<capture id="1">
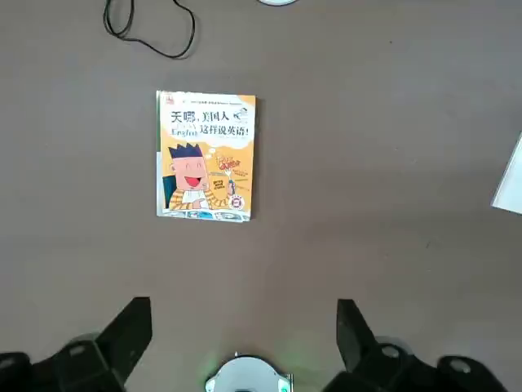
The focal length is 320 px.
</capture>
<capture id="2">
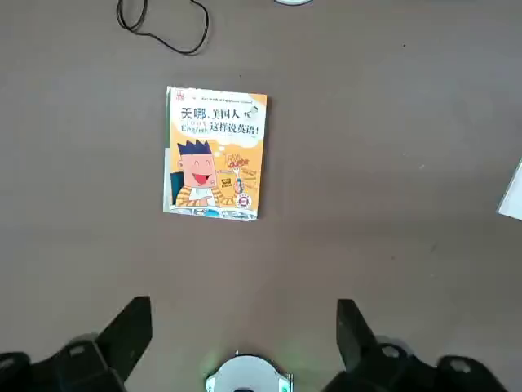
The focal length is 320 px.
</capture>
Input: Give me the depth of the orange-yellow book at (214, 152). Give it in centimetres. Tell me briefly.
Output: The orange-yellow book at (214, 152) lies at roughly 59.5 cm from the camera.
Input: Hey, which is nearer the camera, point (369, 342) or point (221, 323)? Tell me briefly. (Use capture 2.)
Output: Comparing how far point (369, 342) and point (221, 323) are from the camera, the nearer is point (369, 342).
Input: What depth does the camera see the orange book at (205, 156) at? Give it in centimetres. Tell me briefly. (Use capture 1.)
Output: The orange book at (205, 156) sits 59.7 cm from the camera.
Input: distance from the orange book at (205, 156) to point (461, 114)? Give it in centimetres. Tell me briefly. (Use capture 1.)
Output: The Euclidean distance from the orange book at (205, 156) to point (461, 114) measures 48.8 cm.
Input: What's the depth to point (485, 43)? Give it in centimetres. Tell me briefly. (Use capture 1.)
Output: In camera coordinates, point (485, 43) has a depth of 56.4 cm.
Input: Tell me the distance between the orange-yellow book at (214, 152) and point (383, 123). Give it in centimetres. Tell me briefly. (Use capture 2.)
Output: The segment joining the orange-yellow book at (214, 152) and point (383, 123) has a length of 32.5 cm.
